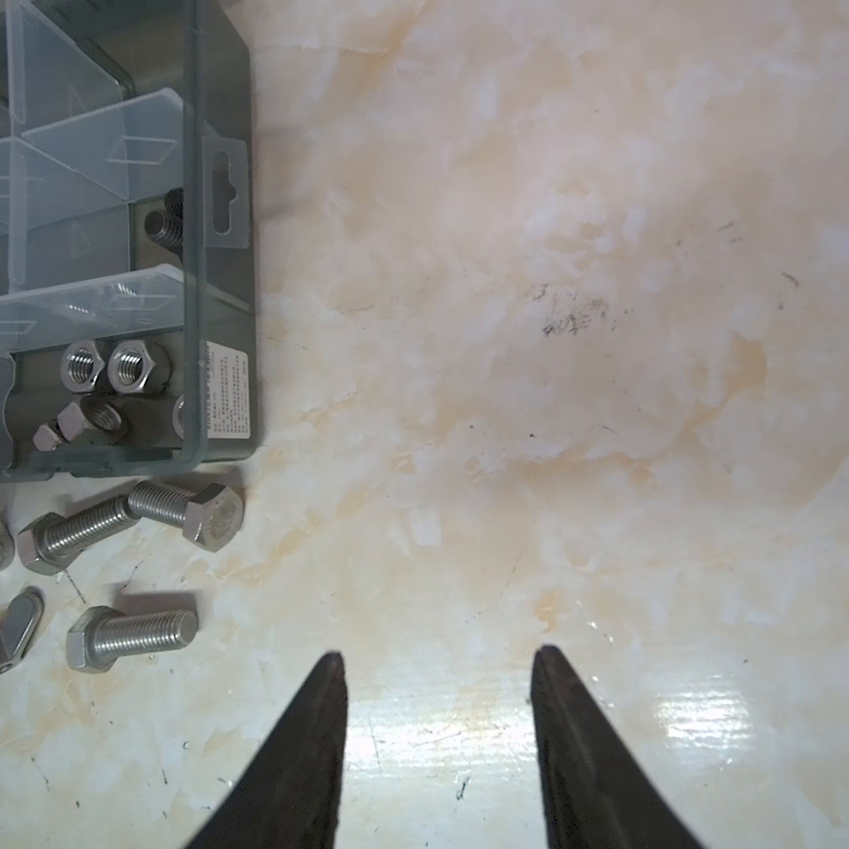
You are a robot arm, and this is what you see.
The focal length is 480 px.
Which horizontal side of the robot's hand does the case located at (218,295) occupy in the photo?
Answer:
left
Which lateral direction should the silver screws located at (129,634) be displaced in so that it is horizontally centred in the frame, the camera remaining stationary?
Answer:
right
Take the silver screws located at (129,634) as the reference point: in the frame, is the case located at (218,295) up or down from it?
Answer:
up
